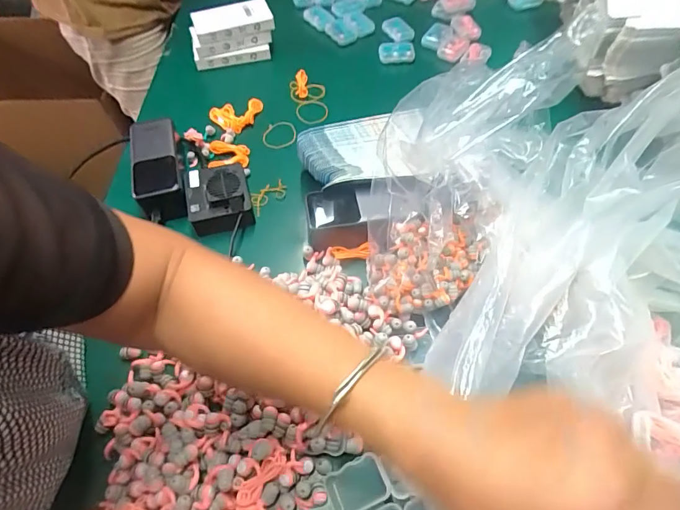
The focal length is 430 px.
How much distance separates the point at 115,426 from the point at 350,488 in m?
0.21

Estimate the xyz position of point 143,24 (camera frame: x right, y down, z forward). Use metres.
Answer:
(-0.392, -0.458, 0.858)

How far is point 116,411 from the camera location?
1.280ft

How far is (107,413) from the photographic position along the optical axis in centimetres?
39.0

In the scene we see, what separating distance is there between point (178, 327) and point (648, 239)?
1.114 feet

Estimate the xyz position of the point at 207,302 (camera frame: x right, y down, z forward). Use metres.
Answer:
(-0.077, 0.028, 0.250)

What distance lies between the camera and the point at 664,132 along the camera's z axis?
334 mm

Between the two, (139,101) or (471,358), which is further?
(139,101)

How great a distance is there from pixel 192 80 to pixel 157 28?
0.918 ft

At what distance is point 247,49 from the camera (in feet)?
2.23

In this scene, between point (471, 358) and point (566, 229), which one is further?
point (566, 229)

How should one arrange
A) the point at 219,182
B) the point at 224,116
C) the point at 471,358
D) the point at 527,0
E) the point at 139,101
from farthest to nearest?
the point at 139,101
the point at 527,0
the point at 224,116
the point at 219,182
the point at 471,358

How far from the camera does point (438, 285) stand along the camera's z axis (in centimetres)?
42.2

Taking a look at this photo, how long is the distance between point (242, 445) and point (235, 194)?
10.26 inches

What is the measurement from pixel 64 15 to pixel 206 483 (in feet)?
2.93

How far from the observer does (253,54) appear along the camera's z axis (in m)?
0.69

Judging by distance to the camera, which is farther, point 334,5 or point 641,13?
point 334,5

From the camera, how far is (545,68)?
0.32m

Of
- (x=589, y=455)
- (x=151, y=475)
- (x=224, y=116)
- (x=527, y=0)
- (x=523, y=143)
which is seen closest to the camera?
(x=589, y=455)

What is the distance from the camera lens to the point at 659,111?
0.33 meters

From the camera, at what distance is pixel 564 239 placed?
1.118 ft

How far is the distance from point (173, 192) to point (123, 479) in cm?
29.8

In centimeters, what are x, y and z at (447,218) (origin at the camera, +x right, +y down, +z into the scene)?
(10.6, -3.6, 42.5)
